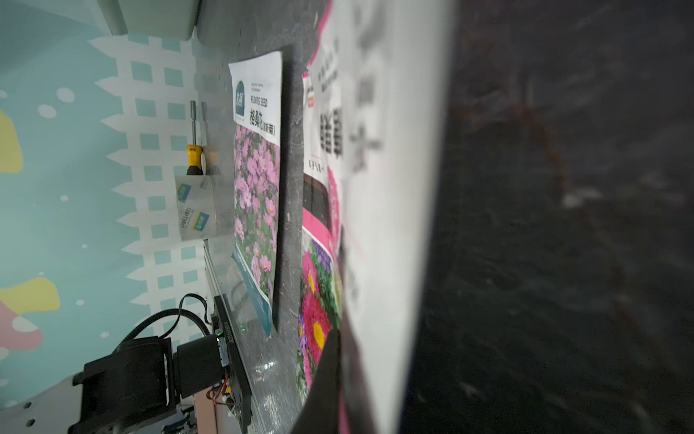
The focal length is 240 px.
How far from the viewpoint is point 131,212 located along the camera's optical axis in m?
0.51

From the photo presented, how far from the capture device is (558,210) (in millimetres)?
43

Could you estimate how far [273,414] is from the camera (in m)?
0.21

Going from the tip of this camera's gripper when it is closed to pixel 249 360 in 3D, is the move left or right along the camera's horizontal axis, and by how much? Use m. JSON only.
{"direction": "left", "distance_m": 0.101}

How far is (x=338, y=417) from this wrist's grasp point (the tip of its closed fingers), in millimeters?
25

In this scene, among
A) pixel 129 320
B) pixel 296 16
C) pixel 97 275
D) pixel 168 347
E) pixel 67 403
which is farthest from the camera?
pixel 129 320

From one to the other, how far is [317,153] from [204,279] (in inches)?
25.68

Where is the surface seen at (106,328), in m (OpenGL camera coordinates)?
(-0.517, -0.244, -0.534)

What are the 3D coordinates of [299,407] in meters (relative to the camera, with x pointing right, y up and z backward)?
(-0.027, -0.118, -0.156)

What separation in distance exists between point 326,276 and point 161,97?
0.57 metres

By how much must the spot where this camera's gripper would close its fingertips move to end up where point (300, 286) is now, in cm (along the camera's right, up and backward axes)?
(-2.4, 1.1, -4.0)

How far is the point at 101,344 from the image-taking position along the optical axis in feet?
1.76

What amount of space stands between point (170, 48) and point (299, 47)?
20.97 inches

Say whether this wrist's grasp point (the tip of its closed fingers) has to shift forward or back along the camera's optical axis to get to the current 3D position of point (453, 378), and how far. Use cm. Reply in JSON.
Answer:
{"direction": "back", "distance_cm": 3.3}

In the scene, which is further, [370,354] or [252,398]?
[252,398]

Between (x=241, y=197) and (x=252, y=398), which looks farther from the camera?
(x=252, y=398)

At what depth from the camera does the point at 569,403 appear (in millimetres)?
43

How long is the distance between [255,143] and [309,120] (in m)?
0.07

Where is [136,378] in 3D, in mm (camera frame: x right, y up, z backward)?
(-234, -179, -277)

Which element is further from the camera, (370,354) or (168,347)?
(168,347)

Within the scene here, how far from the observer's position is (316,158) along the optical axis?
0.350 feet

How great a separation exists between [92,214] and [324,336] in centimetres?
60.3

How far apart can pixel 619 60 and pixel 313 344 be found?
0.13 m

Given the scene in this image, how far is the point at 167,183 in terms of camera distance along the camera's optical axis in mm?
532

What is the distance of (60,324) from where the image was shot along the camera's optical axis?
0.49 m

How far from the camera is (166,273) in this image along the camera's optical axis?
575 mm

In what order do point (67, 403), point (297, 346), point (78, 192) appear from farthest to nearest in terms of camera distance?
point (78, 192), point (67, 403), point (297, 346)
